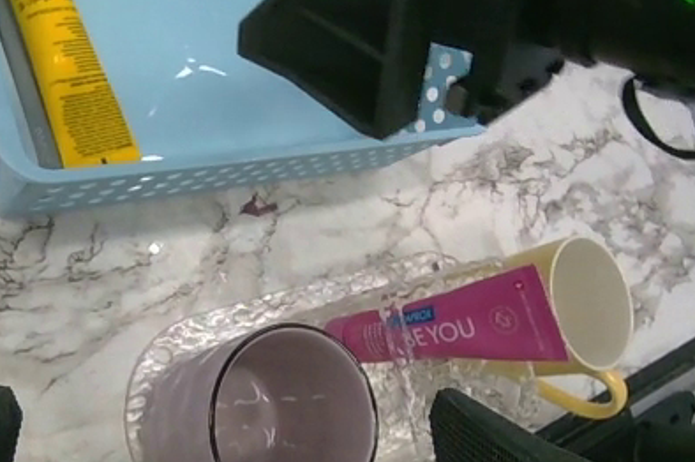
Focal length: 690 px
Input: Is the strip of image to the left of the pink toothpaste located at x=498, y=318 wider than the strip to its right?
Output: yes
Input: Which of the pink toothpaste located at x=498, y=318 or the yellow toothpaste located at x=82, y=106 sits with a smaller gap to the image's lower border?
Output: the pink toothpaste
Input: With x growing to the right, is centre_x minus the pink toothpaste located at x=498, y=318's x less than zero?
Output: yes
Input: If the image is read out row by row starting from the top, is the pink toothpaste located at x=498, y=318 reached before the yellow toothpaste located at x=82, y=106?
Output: no
